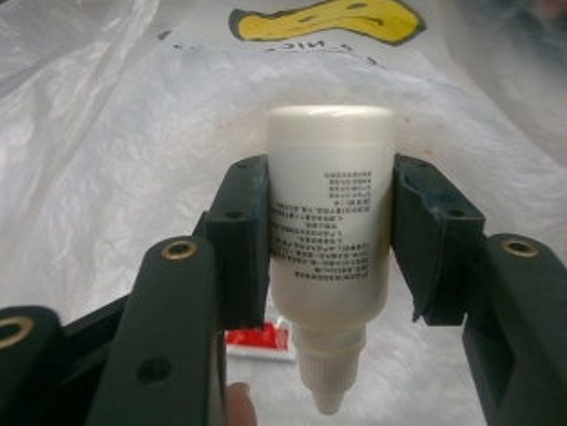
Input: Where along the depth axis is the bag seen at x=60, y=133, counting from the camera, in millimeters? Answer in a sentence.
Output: The range from the camera to the bag seen at x=60, y=133 is 267 millimeters.
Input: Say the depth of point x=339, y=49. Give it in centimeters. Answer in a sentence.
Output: Along the camera's viewing axis, point x=339, y=49 is 36 centimeters out.
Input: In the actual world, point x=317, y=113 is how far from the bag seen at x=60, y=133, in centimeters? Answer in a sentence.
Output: Point x=317, y=113 and the bag seen at x=60, y=133 sit about 24 centimeters from each other.
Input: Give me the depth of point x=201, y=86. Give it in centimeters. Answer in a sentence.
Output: The range from the camera to point x=201, y=86 is 32 centimeters.
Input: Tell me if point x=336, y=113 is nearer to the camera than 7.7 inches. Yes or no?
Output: yes
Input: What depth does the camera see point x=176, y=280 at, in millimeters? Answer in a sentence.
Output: Along the camera's viewing axis, point x=176, y=280 is 67 millimeters out.
